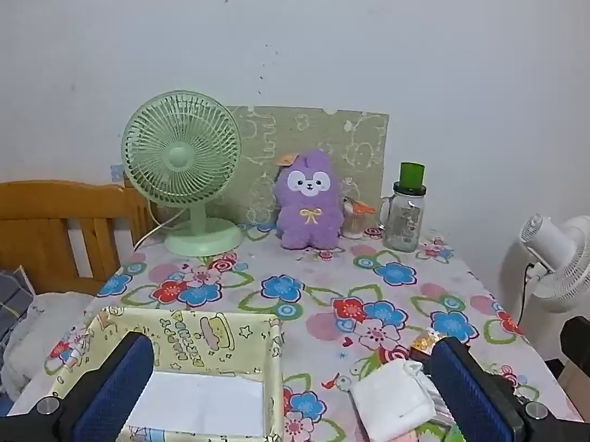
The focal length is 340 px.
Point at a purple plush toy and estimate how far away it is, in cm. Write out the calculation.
Pixel: (306, 189)
Edges: (278, 202), (339, 198)
Apparent size = √((339 − 278)² + (202 − 198)²) = 61 px
Actual size ≈ 13.2 cm
Depth = focal length × actual size ÷ apparent size = 340 × 13.2 ÷ 61 = 73.6 cm
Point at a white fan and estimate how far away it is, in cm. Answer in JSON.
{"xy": [573, 252], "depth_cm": 66.0}
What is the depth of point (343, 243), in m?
0.74
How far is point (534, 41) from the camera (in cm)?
63.0
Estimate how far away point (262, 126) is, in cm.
75.1
